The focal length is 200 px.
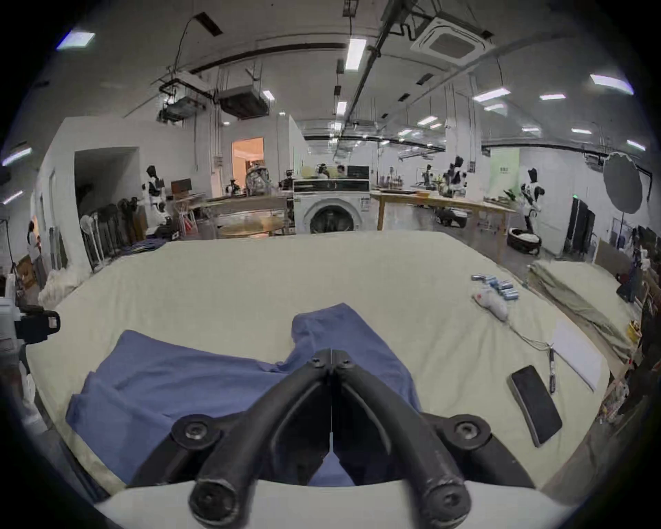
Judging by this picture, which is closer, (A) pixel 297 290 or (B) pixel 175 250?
(A) pixel 297 290

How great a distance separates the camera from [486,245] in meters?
2.67

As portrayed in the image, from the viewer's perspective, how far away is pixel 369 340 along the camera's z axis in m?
0.35

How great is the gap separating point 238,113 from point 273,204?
5.20m

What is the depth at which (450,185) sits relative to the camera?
355.8 cm

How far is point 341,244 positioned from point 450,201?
4.053ft

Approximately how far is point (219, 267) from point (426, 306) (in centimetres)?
69.3

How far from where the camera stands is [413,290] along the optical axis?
0.51m

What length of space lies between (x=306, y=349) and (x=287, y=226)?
1.55 meters

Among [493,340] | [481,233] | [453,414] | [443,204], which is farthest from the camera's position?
[481,233]

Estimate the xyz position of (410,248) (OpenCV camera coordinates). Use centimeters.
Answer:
(34.3, -7.1, 79.8)

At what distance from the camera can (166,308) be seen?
1.352 feet

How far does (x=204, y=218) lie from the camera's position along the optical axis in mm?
4647

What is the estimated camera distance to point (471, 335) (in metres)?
0.33

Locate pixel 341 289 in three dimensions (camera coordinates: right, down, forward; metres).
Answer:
(0.028, 0.067, 0.525)

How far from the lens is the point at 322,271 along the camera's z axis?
619mm

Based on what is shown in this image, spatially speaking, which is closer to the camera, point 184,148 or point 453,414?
point 453,414

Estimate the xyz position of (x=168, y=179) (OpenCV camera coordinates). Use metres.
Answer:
(-4.386, -2.311, 3.770)

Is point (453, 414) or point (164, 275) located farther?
point (164, 275)

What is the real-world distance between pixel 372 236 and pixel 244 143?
6485mm

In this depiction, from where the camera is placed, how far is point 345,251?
2.531 ft

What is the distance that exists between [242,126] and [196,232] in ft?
13.04

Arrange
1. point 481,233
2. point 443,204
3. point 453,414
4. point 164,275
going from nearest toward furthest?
point 453,414 → point 164,275 → point 443,204 → point 481,233
